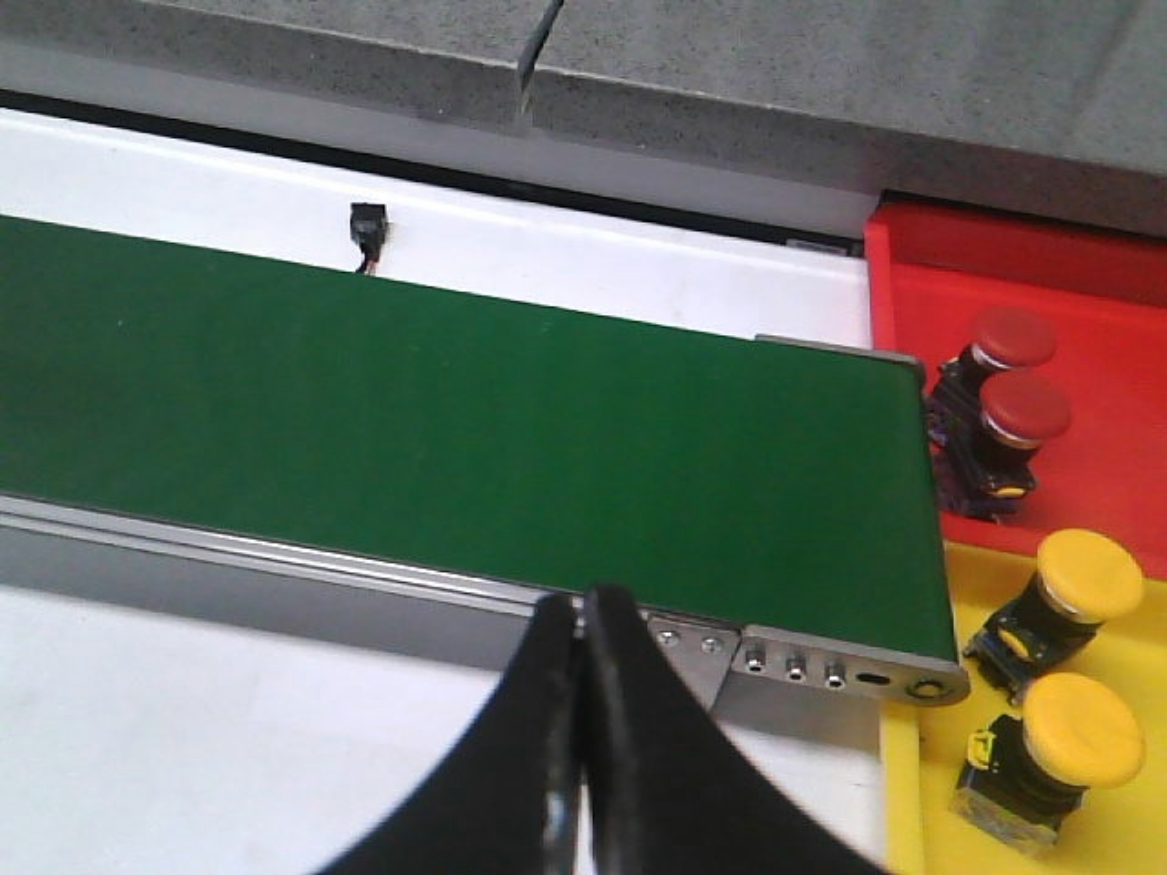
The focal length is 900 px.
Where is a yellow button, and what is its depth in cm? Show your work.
Pixel: (1084, 737)
Opposite edges: (1025, 730), (1140, 730)
Span in pixels = 1140 - 1025 = 115 px
Real span ~ 3.7 cm
Depth = focal length * real span / span in pixels = 900 * 3.7 / 115 = 29.0 cm
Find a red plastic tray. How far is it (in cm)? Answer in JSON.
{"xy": [945, 263], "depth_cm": 56.0}
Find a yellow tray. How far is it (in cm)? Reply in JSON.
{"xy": [1116, 833], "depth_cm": 34.4}
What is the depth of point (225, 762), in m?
0.342
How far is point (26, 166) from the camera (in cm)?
57.5
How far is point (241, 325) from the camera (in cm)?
39.4
